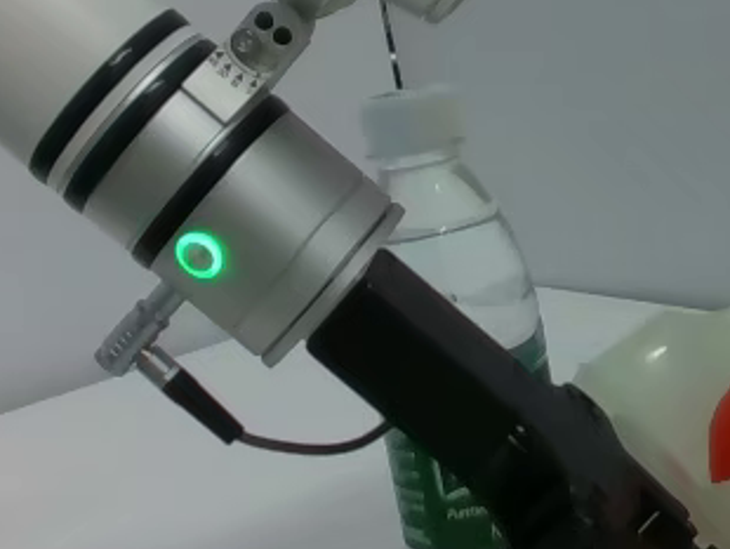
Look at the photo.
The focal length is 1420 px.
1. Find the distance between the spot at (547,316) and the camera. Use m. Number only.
0.857
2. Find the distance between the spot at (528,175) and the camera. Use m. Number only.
0.914
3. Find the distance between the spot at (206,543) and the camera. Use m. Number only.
0.618
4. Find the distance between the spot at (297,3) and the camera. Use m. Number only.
0.382
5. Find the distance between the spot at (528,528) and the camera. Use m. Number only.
0.376
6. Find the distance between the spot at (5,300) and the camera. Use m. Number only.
0.909
